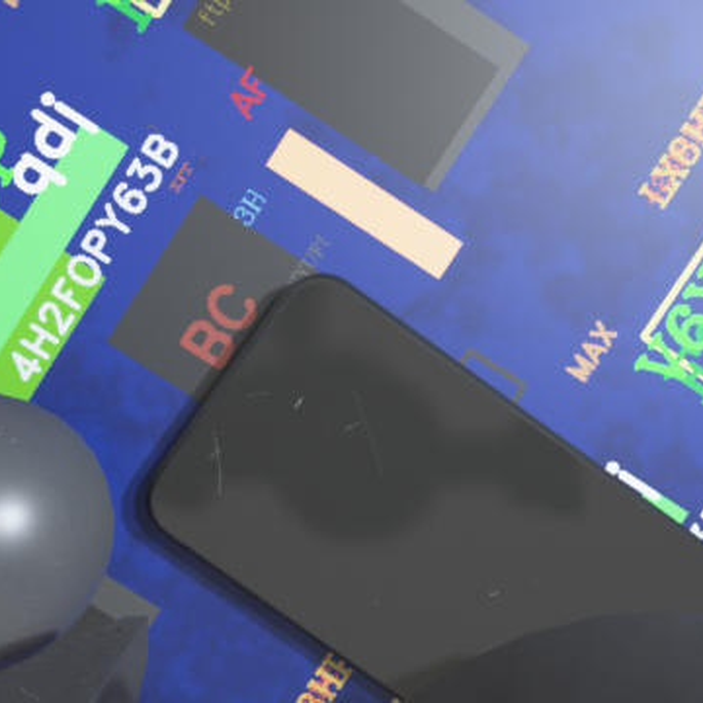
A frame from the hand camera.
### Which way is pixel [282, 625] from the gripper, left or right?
Should be left.

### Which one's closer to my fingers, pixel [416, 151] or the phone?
The phone — that one's closer.

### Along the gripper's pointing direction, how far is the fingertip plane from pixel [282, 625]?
Something like 2.2in.

